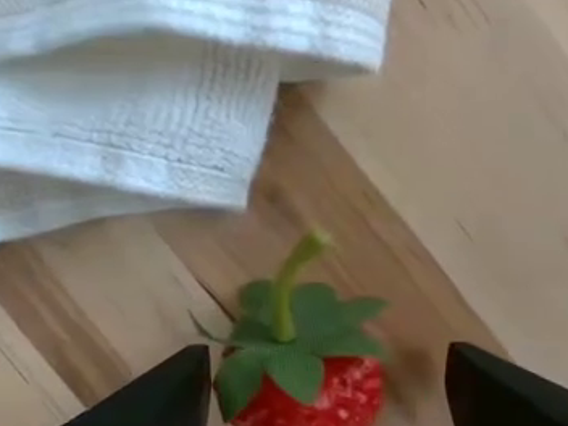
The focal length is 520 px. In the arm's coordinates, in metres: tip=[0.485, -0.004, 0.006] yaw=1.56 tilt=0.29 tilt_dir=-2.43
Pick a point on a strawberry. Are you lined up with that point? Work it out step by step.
Strawberry: pixel (302, 394)
Where the gripper would land: (336, 362)
Gap right in the image ≈ -0.005 m
Gap up in the image ≈ -0.001 m
Image right, in the arm's axes = (cos(yaw), sin(yaw)) = (cos(1.56), sin(1.56)) = (0.011, 1.000)
Image up, in the arm's axes = (-sin(yaw), cos(yaw)) = (-1.000, 0.011)
Move = gap right · image right + gap up · image up = -0.005 · (0.011, 1.000) + (-0.001) · (-1.000, 0.011) = (0.001, -0.005) m
Goal = tip + move = (0.485, -0.004) + (0.001, -0.005) = (0.486, -0.009) m
Length of the move = √(0.001² + (-0.005)²) = 0.005 m
Lined up (within 0.02 m)? 0.005 < 0.02, so yes
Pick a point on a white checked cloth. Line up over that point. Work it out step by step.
White checked cloth: pixel (66, 96)
Where the gripper would land: (336, 362)
Gap right in the image ≈ -0.043 m
Gap up in the image ≈ 0.051 m
Image right, in the arm's axes = (cos(yaw), sin(yaw)) = (cos(1.56), sin(1.56)) = (0.011, 1.000)
Image up, in the arm's axes = (-sin(yaw), cos(yaw)) = (-1.000, 0.011)
Move = gap right · image right + gap up · image up = -0.043 · (0.011, 1.000) + 0.051 · (-1.000, 0.011) = (-0.051, -0.042) m
Goal = tip + move = (0.485, -0.004) + (-0.051, -0.042) = (0.434, -0.046) m
Length of the move = √((-0.051)² + (-0.042)²) = 0.066 m
Lined up before the move (within 0.02 m)? 0.066 ≥ 0.02, so no
